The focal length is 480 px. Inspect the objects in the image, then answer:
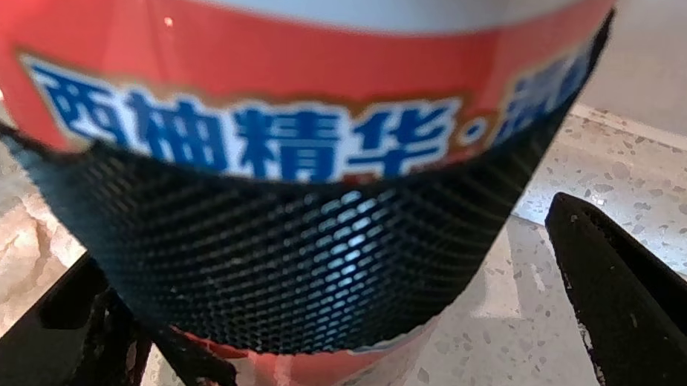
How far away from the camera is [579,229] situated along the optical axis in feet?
0.409

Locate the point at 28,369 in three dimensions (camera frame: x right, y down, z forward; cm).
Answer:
(-5.6, 3.1, 8.2)

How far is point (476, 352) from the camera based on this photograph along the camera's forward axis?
0.165 metres

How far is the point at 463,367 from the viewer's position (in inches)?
6.35

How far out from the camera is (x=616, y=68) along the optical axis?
0.184 metres

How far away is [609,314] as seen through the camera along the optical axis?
0.110 m

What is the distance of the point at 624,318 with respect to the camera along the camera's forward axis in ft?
0.345

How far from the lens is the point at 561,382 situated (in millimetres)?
161

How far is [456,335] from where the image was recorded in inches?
6.59

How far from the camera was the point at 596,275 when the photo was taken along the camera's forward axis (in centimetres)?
11.6

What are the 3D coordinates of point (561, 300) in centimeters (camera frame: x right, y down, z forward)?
(8.0, 3.9, 17.7)

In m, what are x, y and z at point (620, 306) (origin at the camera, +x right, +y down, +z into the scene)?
(0.061, 0.025, 0.107)
